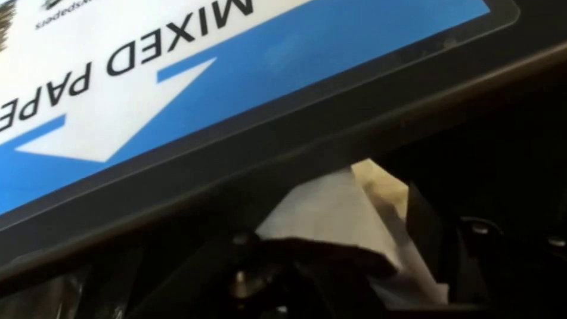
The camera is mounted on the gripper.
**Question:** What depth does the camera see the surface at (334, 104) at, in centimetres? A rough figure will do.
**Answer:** 14

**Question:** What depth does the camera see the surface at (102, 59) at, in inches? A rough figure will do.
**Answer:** 8

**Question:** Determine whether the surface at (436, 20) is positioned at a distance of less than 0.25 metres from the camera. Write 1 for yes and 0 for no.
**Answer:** 1

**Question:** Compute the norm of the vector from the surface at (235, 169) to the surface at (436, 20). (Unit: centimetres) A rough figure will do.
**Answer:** 8

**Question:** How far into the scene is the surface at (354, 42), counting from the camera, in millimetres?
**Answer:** 148

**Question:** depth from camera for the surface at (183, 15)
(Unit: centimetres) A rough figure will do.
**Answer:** 19

